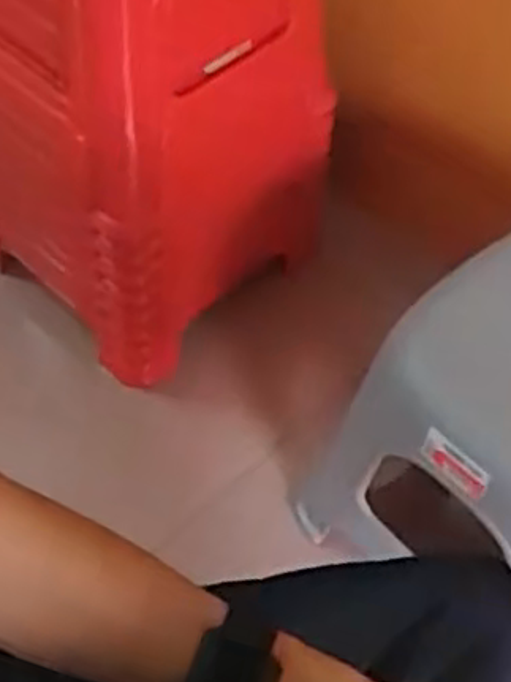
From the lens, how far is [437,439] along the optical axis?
0.77m

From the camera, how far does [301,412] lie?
42.28 inches

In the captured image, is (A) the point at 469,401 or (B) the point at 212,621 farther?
(A) the point at 469,401

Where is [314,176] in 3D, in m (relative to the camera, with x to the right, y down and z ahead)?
(0.064, -0.181, 1.118)

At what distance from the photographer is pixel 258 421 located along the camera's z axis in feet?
3.53

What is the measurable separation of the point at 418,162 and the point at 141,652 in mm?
896

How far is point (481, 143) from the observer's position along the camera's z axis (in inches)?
47.60

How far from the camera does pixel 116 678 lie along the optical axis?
440mm

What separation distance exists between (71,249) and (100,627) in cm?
58.4

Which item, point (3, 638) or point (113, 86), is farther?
point (113, 86)

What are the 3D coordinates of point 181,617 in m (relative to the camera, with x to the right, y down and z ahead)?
(-0.032, 0.118, 0.432)

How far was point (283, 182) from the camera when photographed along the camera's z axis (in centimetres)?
109.8

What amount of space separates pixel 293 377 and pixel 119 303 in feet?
0.71

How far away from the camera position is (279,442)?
106.4 centimetres

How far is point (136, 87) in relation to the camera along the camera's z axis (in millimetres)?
827

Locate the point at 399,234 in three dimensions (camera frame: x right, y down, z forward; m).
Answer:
(0.175, -0.129, 1.239)

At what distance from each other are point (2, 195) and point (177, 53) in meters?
0.28

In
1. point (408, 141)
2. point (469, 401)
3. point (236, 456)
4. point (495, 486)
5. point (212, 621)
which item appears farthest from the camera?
point (408, 141)

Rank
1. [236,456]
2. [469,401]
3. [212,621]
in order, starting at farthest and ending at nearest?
[236,456], [469,401], [212,621]

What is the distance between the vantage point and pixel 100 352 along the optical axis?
1076mm

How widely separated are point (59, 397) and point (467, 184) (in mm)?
537

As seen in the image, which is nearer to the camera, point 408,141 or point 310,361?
point 310,361

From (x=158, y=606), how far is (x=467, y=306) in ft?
1.66
